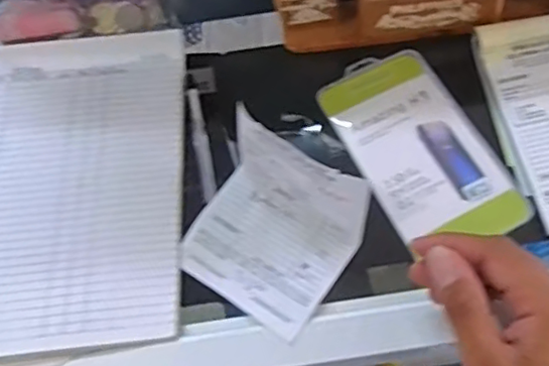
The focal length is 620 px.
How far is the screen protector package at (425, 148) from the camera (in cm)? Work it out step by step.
Edge pixels: (375, 59), (488, 236)
Real size ≈ 15.5 cm
Apparent size = √((488 - 375)² + (236 - 59)²) = 210 px
Distance = focal length × real size / apparent size = 620 × 15.5 / 210 = 45.8 cm
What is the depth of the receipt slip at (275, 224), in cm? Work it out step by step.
Edge pixels: (238, 105), (292, 341)
Real size ≈ 15.7 cm
Apparent size = √((292 - 238)² + (341 - 105)²) = 242 px
Distance = focal length × real size / apparent size = 620 × 15.7 / 242 = 40.2 cm
